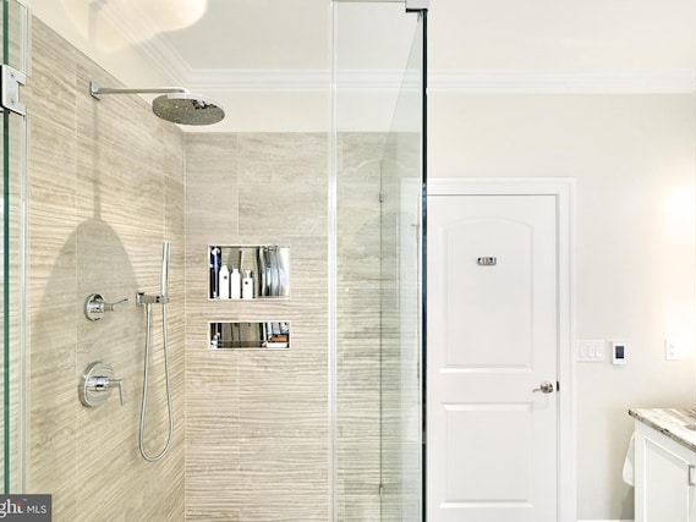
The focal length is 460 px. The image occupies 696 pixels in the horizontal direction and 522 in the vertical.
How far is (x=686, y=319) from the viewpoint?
2433 millimetres

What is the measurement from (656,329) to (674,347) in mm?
138

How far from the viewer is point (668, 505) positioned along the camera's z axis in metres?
1.91

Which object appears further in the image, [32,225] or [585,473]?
[585,473]

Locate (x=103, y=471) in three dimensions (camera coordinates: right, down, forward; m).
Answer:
(-0.88, 0.76, 1.66)

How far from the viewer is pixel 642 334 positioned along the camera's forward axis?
2.43 meters

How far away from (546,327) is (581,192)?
754 millimetres

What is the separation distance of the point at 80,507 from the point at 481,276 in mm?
2002

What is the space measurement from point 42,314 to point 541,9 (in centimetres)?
210

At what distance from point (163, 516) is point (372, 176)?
78.4 inches

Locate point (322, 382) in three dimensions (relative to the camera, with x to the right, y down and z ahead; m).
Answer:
(-0.13, 0.64, 2.41)

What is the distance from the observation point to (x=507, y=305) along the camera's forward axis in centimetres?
246

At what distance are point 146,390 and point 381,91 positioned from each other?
1592mm

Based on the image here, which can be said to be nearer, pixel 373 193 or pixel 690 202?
pixel 373 193

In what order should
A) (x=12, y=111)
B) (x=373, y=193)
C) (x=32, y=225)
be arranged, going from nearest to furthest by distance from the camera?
(x=12, y=111)
(x=373, y=193)
(x=32, y=225)

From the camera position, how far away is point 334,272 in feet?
3.39

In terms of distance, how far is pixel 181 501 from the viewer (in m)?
2.33

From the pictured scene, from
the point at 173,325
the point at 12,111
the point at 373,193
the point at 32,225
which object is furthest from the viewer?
the point at 173,325

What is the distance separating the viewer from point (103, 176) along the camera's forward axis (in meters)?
1.64

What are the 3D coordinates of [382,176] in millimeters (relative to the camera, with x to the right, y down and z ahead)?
(80, -196, 1054)

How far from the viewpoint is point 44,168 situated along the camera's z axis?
53.3 inches

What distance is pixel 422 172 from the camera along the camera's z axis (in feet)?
3.12
